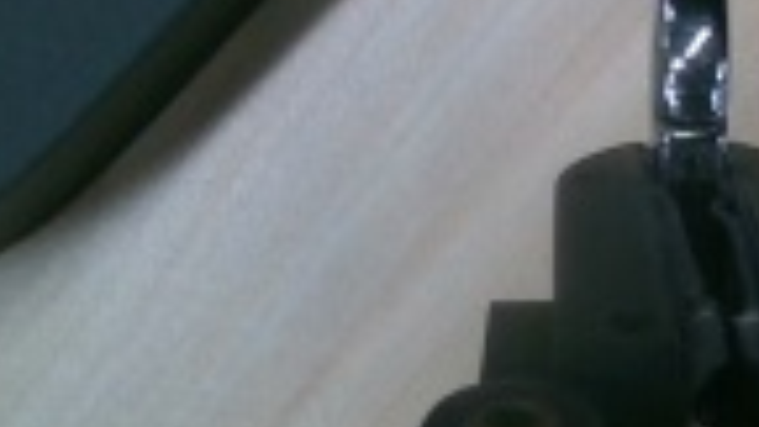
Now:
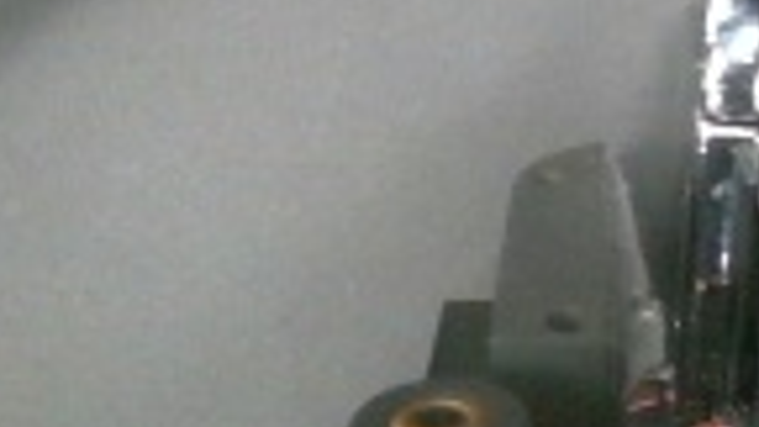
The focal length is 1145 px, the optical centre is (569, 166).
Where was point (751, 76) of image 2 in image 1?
moved
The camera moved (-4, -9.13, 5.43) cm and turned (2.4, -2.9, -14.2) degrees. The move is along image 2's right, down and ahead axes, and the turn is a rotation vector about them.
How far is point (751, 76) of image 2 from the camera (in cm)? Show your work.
Same point in image 1: it moved, so can't triangulate
Estimated depth ≈ 9.8 cm
